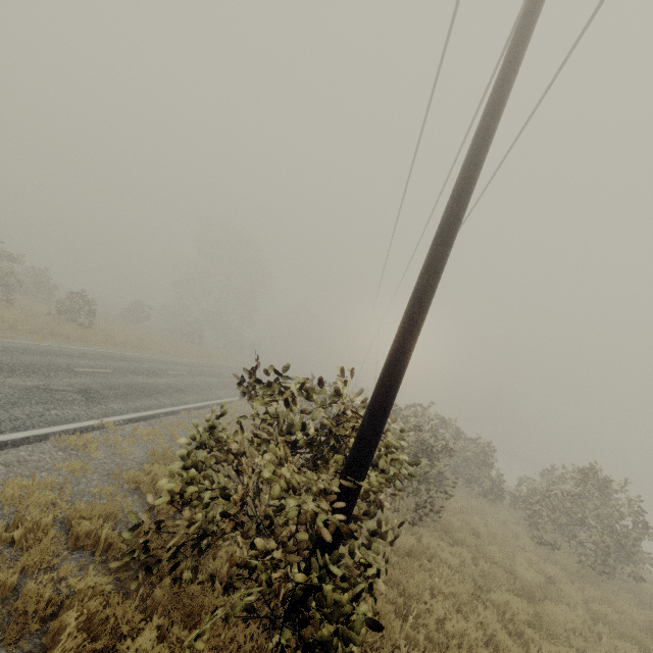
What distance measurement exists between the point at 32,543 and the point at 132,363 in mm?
13701

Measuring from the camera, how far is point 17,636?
318cm

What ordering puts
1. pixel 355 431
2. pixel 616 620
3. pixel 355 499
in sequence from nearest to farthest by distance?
pixel 355 499 → pixel 355 431 → pixel 616 620

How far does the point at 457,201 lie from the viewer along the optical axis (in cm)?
394

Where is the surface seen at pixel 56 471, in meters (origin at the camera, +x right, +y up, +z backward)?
(-5.03, -2.71, -6.09)

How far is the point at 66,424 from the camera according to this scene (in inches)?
303

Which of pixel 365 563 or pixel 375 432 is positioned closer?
pixel 365 563

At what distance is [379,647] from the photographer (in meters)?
5.11

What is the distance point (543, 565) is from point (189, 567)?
34.5ft

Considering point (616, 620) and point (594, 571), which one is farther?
point (594, 571)

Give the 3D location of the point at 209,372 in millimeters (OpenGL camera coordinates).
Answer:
(-8135, -3233, -22734)

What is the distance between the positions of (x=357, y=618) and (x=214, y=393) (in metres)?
15.5

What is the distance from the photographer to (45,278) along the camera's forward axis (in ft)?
87.3

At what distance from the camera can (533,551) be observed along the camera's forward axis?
37.7ft

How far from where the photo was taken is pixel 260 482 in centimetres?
507

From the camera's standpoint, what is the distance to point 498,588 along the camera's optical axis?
776cm

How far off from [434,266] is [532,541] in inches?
570

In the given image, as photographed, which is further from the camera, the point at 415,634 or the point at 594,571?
the point at 594,571

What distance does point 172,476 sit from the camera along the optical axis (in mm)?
4316

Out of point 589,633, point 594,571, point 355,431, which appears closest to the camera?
point 355,431

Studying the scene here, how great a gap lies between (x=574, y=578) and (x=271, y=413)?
40.9ft

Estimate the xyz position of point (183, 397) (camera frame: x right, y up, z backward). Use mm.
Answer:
(-6116, -3025, -13930)
